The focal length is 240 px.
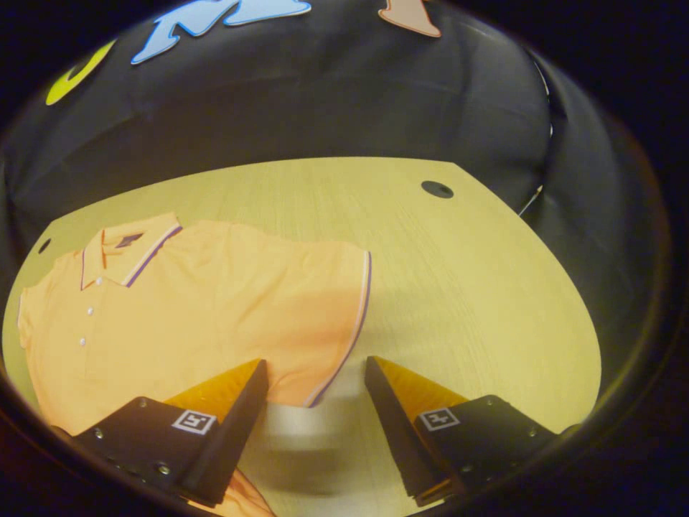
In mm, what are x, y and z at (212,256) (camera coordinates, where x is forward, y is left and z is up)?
(203, 131, 3)

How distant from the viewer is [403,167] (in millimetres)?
390

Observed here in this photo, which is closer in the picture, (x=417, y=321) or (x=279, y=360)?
(x=279, y=360)

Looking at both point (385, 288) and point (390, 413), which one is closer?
point (390, 413)

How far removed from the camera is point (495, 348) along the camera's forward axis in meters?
0.145

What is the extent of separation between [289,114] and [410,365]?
0.437m

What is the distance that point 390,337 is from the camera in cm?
15.4

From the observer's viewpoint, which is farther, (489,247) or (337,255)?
(489,247)

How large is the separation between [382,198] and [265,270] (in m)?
0.189

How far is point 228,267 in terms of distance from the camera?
0.637 ft

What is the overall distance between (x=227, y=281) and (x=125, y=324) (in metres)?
0.114

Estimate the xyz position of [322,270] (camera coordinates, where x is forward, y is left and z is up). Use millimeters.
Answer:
(199, 19, -12)

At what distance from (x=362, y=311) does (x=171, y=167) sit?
0.463m

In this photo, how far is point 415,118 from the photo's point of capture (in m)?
0.364

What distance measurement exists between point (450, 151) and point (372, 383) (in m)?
0.522

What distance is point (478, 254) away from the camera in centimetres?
22.5

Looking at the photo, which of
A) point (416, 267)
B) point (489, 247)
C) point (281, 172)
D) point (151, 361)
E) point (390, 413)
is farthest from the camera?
point (281, 172)

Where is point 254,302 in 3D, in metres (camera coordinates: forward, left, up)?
(0.169, 0.071, -0.040)

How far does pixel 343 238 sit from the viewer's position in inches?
9.11

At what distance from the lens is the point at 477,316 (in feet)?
0.551

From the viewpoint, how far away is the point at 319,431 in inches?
3.99

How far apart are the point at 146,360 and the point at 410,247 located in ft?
0.881

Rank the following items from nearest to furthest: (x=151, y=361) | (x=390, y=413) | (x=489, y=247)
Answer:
(x=390, y=413), (x=151, y=361), (x=489, y=247)
